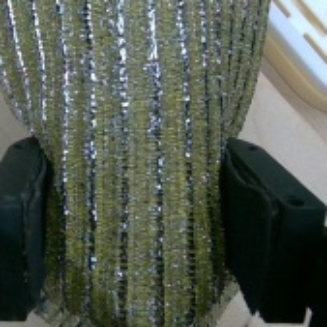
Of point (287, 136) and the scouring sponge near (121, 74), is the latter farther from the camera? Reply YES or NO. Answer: NO
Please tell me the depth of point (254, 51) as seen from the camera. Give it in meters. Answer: 0.090 m
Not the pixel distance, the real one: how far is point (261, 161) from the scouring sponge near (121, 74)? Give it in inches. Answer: 1.4 in
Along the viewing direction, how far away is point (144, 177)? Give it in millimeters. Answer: 80 mm
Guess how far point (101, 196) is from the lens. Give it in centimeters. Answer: 8.1 cm
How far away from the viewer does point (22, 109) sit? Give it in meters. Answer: 0.084 m
